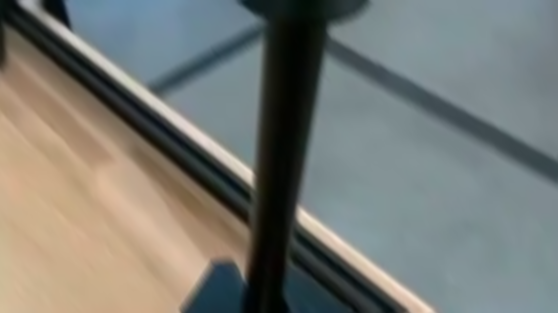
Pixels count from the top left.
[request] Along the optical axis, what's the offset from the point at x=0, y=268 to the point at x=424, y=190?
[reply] Roughly 4.4 feet.
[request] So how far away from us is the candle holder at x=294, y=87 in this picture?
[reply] Around 0.2 feet.
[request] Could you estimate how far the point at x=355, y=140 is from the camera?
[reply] I'd estimate 5.6 feet.
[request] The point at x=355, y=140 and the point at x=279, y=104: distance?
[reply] approx 5.4 feet
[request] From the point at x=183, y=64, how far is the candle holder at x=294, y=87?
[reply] Just about 6.2 feet.
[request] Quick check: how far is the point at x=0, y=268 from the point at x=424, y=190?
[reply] approx 4.7 feet
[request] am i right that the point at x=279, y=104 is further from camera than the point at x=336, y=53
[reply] no
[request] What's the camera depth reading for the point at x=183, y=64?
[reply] It's roughly 6.2 feet from the lens.
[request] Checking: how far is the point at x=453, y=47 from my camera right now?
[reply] 6.5 feet, roughly.
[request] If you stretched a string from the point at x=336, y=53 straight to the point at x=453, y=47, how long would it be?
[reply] Best guess: 1.2 feet.
